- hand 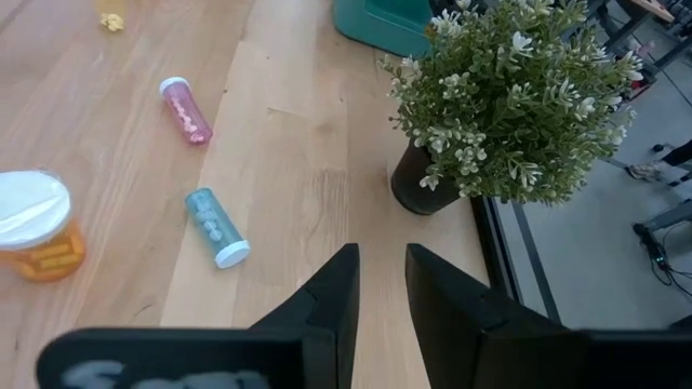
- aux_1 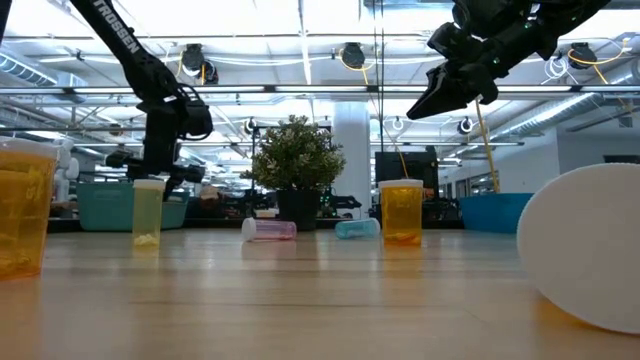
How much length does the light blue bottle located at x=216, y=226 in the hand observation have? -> About 2.6 inches
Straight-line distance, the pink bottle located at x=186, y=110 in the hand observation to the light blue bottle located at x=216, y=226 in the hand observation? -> About 4.9 inches
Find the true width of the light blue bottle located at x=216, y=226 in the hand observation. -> About 0.9 inches
